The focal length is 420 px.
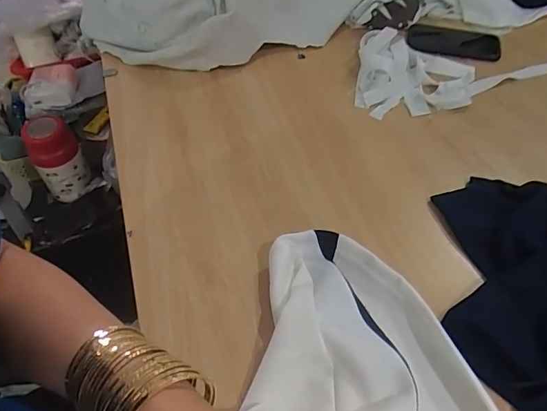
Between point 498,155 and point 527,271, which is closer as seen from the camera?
point 527,271

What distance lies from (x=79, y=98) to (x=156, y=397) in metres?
0.932

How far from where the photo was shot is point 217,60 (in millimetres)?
675

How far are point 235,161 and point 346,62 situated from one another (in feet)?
0.930

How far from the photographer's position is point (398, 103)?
63.0 cm

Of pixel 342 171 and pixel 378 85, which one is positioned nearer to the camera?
pixel 342 171

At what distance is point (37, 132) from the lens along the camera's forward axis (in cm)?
85.9

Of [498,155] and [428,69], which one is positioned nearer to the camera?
[498,155]

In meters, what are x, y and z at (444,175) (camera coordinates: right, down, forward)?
(0.215, -0.038, 0.531)

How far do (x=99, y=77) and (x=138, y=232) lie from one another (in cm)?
78.6

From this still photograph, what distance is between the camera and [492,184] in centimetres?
50.2

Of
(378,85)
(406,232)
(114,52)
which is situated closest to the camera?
(406,232)

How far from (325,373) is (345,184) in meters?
0.253

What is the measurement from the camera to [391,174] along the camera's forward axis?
547 millimetres

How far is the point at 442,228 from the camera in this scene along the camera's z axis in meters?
0.492

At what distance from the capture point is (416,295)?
1.344 ft

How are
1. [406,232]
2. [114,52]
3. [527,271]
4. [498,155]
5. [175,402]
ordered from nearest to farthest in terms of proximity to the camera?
[175,402] < [527,271] < [406,232] < [498,155] < [114,52]

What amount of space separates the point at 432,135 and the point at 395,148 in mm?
60

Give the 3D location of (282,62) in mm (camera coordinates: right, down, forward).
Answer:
(15, -241, 704)

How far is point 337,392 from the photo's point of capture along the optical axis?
1.172 feet

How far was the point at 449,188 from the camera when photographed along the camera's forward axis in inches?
20.44

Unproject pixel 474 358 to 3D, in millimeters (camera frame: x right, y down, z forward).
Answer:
(186, 142, 399)

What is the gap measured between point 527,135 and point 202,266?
47.8 cm
